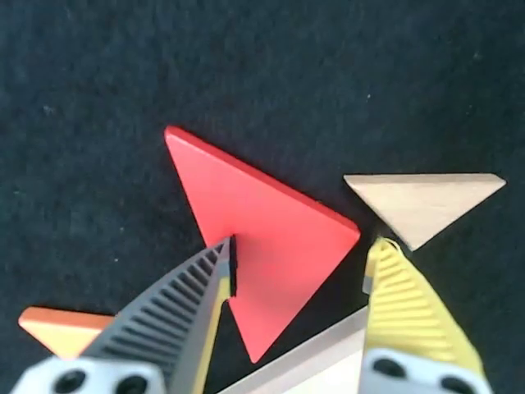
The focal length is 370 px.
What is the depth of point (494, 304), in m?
0.141
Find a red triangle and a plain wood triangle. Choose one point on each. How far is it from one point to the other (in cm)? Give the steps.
Red triangle: at (262, 217), depth ≈ 11.7 cm
Plain wood triangle: at (422, 201), depth ≈ 11.6 cm
Gap in the image plane ≈ 5.0 cm
Depth gap = 11.7 - 11.6 = 0.1 cm
Total distance = √(gap in the image plane² + depth gap²) = √(5.0² + 0.1²) = 5.0 cm
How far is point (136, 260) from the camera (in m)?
0.124
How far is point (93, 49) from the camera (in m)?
0.096
